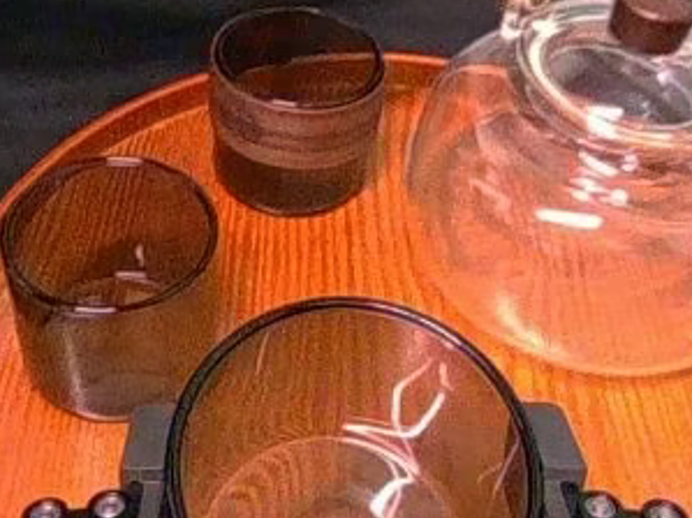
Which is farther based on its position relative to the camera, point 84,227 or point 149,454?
point 84,227

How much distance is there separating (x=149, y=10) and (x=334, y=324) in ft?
1.094

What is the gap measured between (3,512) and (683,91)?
25.1 centimetres

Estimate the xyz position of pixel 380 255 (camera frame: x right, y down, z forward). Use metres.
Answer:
(0.013, -0.002, 0.365)

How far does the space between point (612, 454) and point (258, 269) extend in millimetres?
142

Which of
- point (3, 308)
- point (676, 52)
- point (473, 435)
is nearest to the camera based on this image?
point (473, 435)

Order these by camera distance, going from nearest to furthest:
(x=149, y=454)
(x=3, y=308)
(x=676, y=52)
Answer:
(x=149, y=454) → (x=676, y=52) → (x=3, y=308)

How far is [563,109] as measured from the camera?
0.294 meters

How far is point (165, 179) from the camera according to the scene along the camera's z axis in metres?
0.305

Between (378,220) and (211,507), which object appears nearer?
(211,507)

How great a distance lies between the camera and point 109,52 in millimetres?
442

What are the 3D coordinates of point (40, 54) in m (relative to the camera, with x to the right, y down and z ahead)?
(-0.151, -0.101, 0.437)

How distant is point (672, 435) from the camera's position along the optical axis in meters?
0.320

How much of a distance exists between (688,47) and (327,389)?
19.0 centimetres

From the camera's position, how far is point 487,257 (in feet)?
1.045

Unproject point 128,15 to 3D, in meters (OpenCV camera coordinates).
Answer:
(-0.115, -0.129, 0.466)

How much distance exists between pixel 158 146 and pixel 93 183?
93 mm

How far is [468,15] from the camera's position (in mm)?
496

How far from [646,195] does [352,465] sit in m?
0.141

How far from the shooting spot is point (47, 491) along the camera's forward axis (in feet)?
0.927

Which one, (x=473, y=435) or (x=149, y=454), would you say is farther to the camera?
(x=473, y=435)

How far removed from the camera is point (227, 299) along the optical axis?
342mm

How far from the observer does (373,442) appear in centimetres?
20.6
